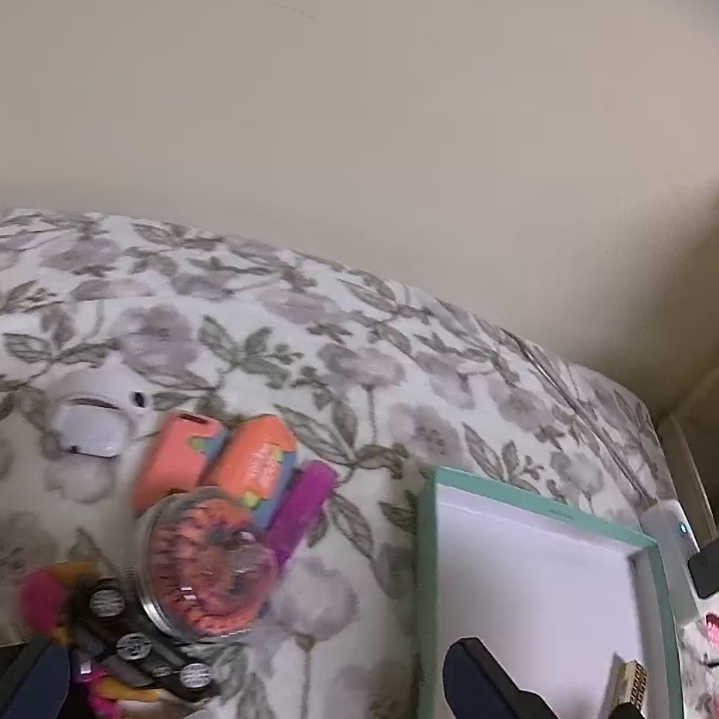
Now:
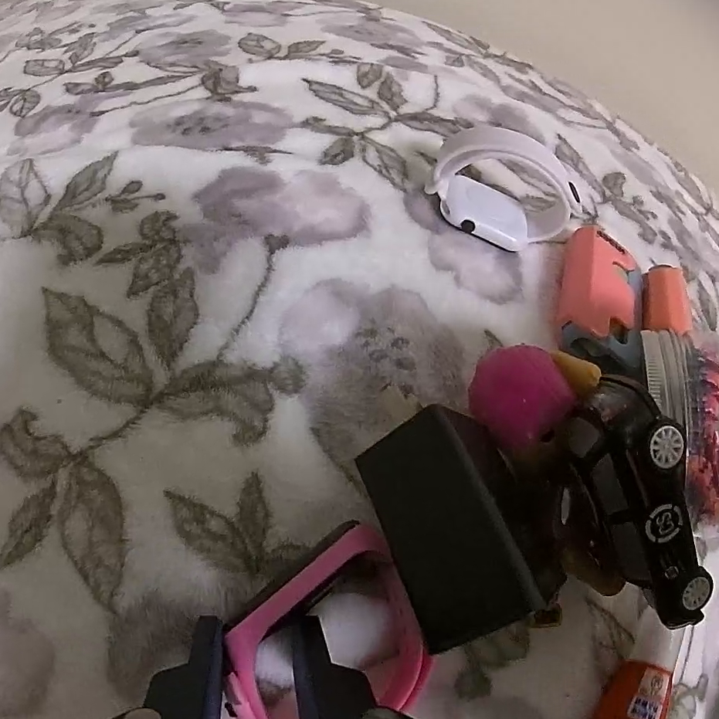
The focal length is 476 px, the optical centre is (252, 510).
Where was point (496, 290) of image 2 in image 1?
[90, 494]
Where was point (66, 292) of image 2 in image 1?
out of view
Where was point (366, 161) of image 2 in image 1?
[22, 410]
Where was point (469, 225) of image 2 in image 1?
[75, 448]
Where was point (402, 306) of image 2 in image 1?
[21, 525]
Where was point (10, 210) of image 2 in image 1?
out of view
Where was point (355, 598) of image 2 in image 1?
out of view
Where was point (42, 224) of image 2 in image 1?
out of view
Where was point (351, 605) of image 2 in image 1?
out of view
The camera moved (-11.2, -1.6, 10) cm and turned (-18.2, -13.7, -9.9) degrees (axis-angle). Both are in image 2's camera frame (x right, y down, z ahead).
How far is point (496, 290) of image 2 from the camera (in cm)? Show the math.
Match in image 1: (90, 494)
Lens distortion: too large to triangulate
Depth by eye ≈ 15.0 cm
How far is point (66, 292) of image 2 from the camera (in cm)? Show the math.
Match in image 1: out of view, so can't triangulate
Depth by eye ≈ 14.7 cm
